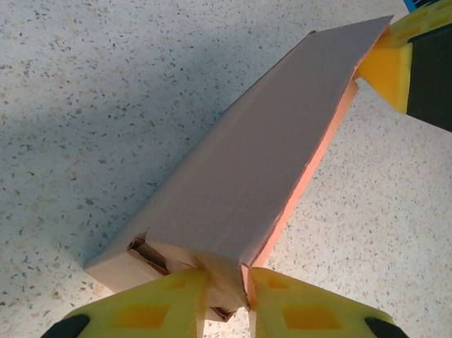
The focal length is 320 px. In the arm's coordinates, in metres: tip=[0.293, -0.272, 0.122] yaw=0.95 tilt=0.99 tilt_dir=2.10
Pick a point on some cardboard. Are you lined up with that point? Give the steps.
Cardboard: at (216, 218)
Going straight down, the gripper lands at: (226, 283)
Gap right in the picture ≈ -0.012 m
Gap up in the picture ≈ 0.016 m
Picture right, in the arm's axes = (cos(yaw), sin(yaw)) = (cos(0.95), sin(0.95)) = (0.582, 0.813)
Picture up, in the arm's axes = (-sin(yaw), cos(yaw)) = (-0.813, 0.582)
Move = gap right * picture right + gap up * picture up = -0.012 * (0.582, 0.813) + 0.016 * (-0.813, 0.582) = (-0.020, 0.000) m
Target = tip + move = (0.293, -0.272) + (-0.020, 0.000) = (0.273, -0.272) m
Length of the move = sqrt((-0.020)^2 + 0.000^2) = 0.02000 m
Lined up (within 0.02 m)? 0.02000 >= 0.02, so no
